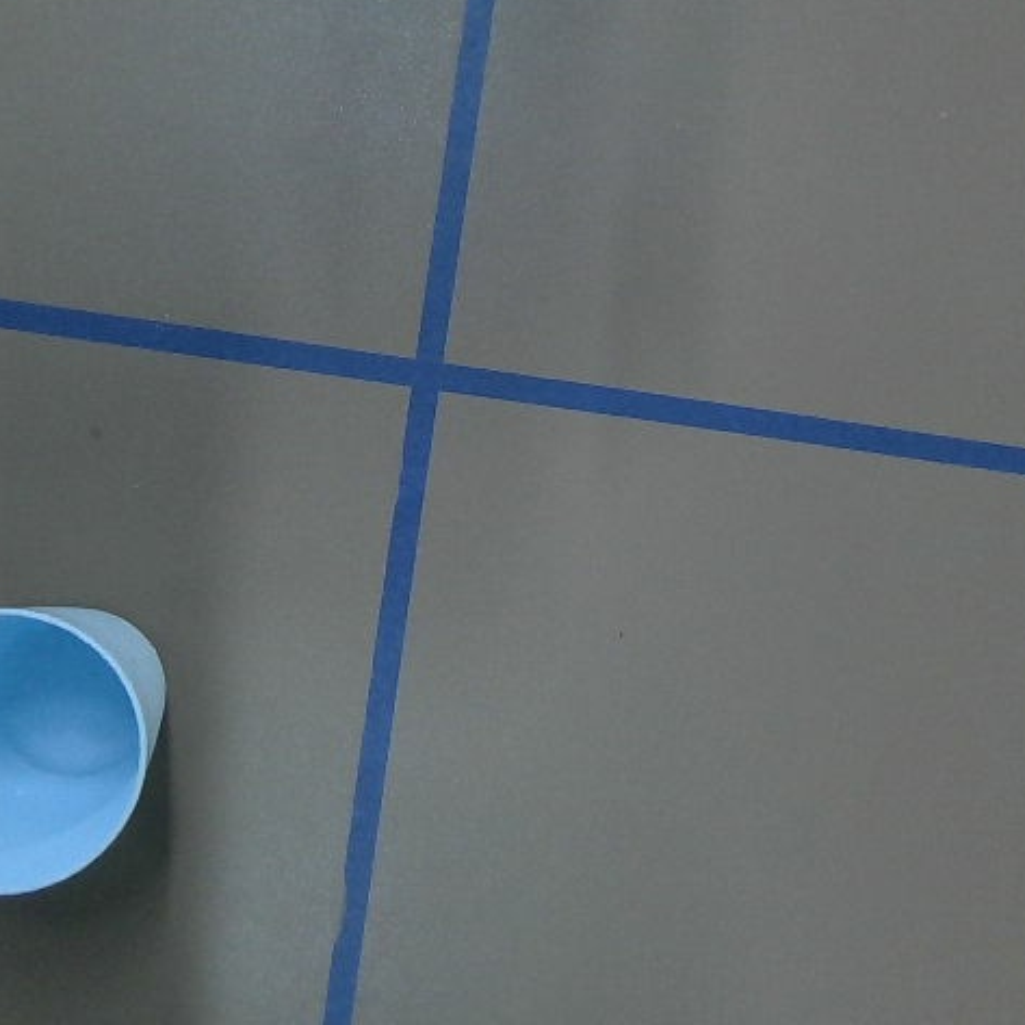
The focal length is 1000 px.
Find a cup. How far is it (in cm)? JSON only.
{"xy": [7, 727], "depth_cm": 34.7}
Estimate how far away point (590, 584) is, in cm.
36.7
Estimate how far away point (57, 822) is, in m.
0.32
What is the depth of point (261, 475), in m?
0.36
